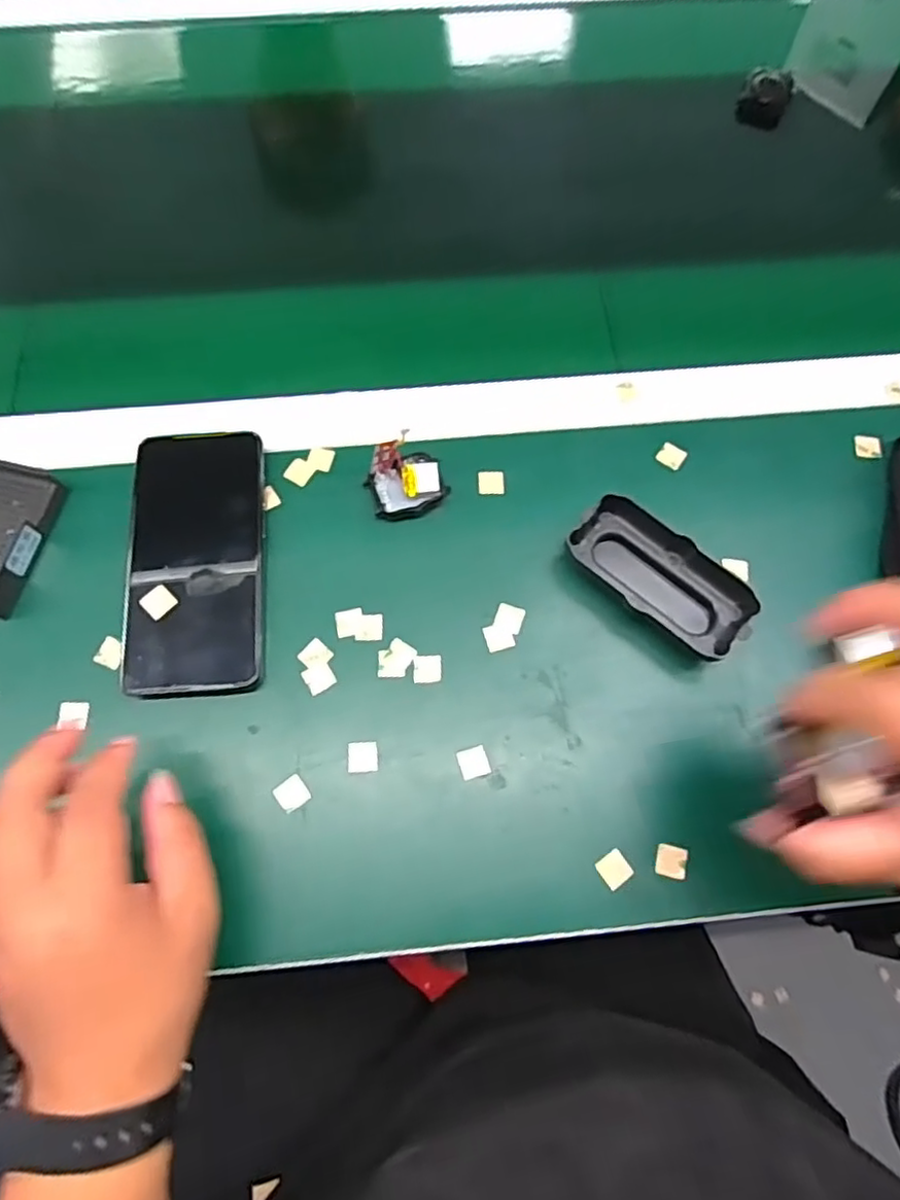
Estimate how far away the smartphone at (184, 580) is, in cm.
40.4
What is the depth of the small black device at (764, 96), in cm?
57.0
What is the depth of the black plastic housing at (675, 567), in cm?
40.1
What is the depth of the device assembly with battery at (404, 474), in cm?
41.4
